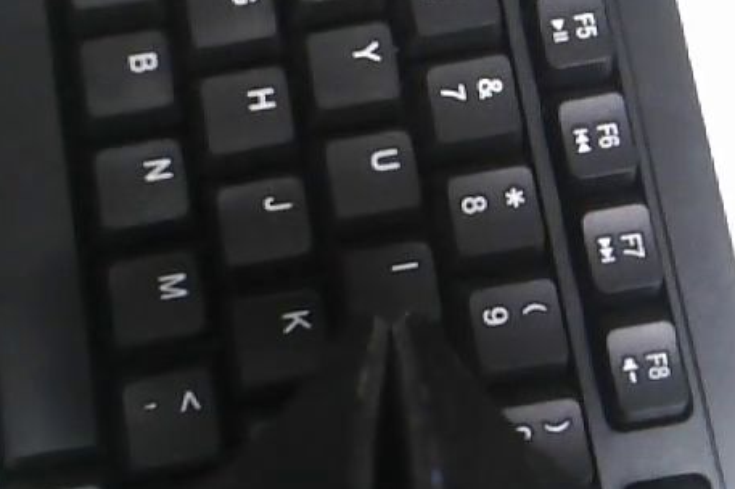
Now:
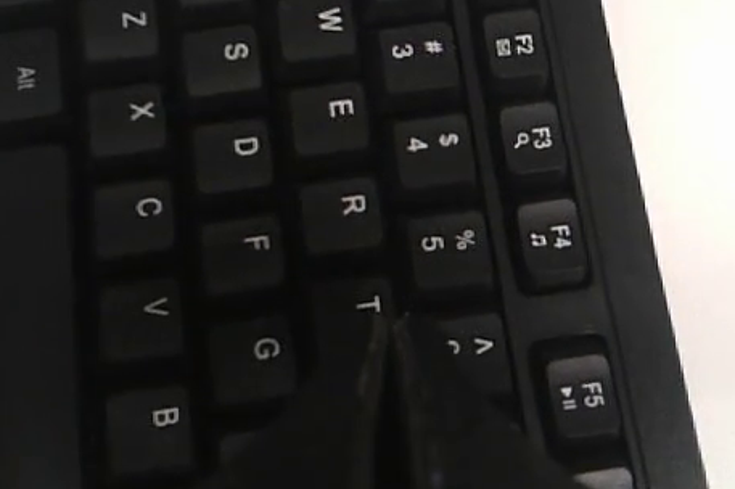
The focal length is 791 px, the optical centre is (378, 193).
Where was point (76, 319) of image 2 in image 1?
out of view
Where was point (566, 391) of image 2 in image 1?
[558, 23]
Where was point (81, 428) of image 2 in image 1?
[55, 76]
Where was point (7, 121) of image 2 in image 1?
out of view
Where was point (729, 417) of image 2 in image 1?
[727, 77]
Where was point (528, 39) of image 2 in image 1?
out of view
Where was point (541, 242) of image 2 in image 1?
out of view
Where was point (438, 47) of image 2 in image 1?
out of view
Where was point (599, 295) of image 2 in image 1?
out of view
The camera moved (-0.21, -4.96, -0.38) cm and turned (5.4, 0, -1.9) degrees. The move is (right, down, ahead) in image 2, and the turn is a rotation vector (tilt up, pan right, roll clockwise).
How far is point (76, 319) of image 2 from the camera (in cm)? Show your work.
In image 1: out of view, so can't triangulate
Estimated depth: about 14.3 cm
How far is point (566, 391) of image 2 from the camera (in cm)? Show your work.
In image 1: (558, 23)
Lens distortion: small
Corrected for the turn = (558, 23) rotated by (-5.4, 0, 1.9) degrees = (559, 106)
Parallax in y = 106 - 391 = -285 px
Pixels from centre = 106 - 193 = -87 px
Depth = (focal length * move down - pixels from centre * move ahead) / parallax = (791 * (-4.96) - (-87) * (-0.38)) / (-285) = (-3923.36 - 33.06) / (-285) = -3956.42 / (-285) = 13.9 cm
